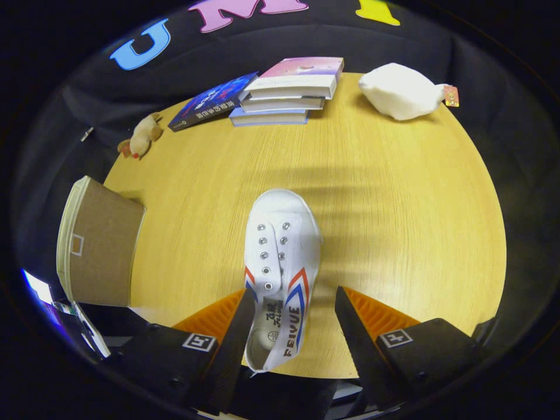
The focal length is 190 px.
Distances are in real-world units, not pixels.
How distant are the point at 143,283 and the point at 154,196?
0.220m

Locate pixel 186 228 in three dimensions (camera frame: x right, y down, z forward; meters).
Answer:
(-0.160, 0.034, 0.301)

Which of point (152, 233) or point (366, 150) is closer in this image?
point (366, 150)

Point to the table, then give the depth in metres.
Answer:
(412, 233), 0.195 metres

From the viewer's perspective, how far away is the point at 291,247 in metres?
0.189

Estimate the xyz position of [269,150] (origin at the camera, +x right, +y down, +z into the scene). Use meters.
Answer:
(-0.020, -0.119, 0.319)

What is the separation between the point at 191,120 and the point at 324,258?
0.491 m

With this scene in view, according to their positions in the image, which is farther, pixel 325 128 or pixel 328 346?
pixel 325 128

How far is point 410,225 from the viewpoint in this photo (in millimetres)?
200

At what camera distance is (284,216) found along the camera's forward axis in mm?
205

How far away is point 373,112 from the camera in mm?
299

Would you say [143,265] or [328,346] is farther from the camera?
[143,265]

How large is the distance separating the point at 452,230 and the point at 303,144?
277 millimetres

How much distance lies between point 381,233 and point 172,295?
339mm

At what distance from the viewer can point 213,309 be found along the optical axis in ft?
0.349

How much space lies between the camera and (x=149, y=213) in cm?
35.2

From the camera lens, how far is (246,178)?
305mm

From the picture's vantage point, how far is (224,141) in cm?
37.0
